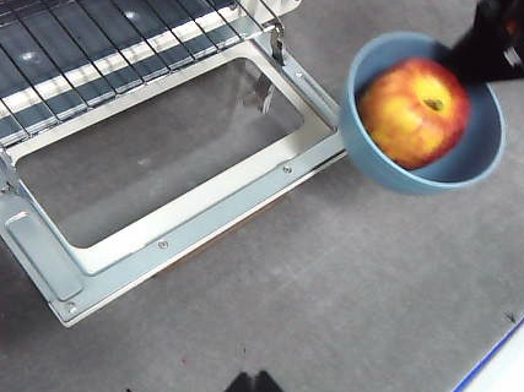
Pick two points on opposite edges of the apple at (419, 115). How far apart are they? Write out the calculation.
True size ≈ 7.6 cm
Edges: (388, 71), (445, 152)
Size in the image = √((445 − 388)² + (152 − 71)²) = 99 px
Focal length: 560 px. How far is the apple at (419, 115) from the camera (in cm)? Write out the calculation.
Distance from the camera = focal length × true size / size in the image = 560 × 7.6 / 99 = 43.0 cm
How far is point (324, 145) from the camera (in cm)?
46.7
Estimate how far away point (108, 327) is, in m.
0.41
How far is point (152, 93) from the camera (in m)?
0.47
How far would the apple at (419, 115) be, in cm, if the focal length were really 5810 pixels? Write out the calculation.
Distance from the camera = focal length × true size / size in the image = 5810 × 7.6 / 99 = 446.0 cm
